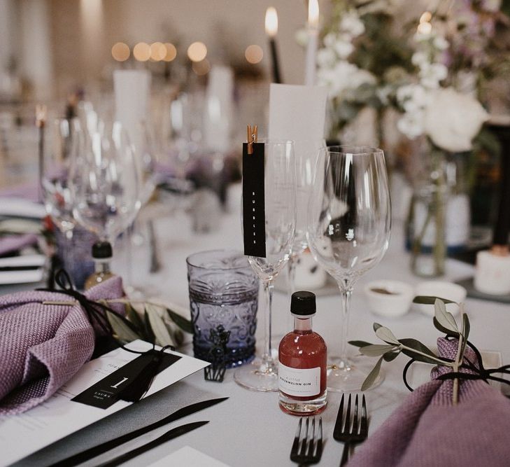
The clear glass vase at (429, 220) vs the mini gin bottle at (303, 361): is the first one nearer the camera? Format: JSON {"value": false}
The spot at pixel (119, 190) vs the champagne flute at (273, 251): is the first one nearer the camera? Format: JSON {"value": false}
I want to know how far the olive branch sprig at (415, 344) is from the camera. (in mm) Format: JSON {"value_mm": 812}
